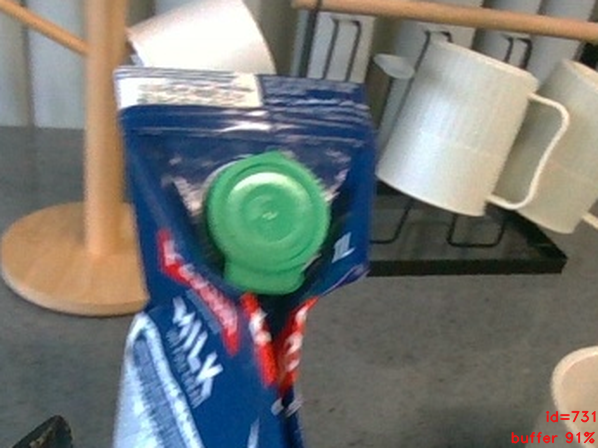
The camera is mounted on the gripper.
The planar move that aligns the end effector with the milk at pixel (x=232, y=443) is 2.4 cm left and 5.5 cm down.
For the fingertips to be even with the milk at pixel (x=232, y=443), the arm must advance 5.5 cm.
